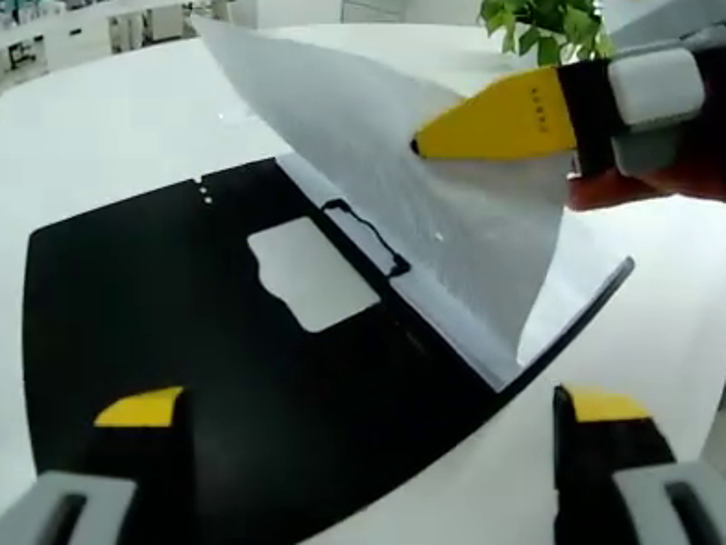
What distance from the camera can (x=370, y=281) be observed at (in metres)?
0.275

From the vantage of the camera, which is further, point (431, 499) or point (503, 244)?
point (431, 499)

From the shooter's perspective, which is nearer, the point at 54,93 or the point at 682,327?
the point at 682,327

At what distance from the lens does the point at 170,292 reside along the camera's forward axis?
254mm

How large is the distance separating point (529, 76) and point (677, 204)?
0.519 metres

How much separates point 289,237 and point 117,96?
1.572 feet

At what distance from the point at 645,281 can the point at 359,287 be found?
27.3 centimetres

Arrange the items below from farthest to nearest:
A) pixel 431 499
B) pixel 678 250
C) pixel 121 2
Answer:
pixel 121 2
pixel 678 250
pixel 431 499

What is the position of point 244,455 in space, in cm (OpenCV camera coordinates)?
(-6.2, 9.9, 18.4)

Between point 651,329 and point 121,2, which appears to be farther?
point 121,2

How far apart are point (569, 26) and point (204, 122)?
0.703m

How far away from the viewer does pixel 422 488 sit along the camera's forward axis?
0.181m

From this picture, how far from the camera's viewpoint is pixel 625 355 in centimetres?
24.3

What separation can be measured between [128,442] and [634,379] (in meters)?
0.298

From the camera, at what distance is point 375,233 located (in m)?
0.305

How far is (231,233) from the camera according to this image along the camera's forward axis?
30.4 cm

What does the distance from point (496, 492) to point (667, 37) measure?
237 mm

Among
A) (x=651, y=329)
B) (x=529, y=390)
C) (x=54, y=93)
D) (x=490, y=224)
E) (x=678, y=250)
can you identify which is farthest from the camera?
(x=54, y=93)

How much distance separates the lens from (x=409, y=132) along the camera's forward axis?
0.124 metres

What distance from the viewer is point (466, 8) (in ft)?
7.603

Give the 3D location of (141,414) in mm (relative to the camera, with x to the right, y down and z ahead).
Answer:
(-58, 40, 86)

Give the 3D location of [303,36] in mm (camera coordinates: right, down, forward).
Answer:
(-155, -590, 844)

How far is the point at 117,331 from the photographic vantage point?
0.732 feet
